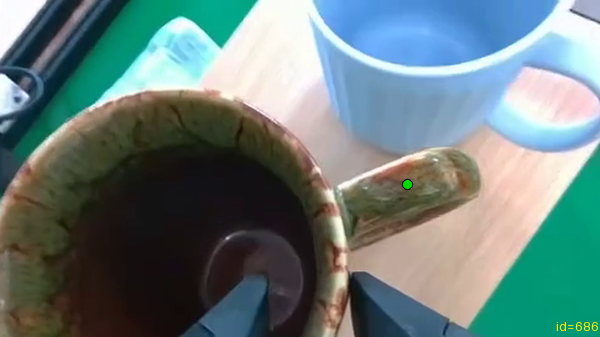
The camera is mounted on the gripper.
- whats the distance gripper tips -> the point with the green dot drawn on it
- Approx. 1.6 inches.
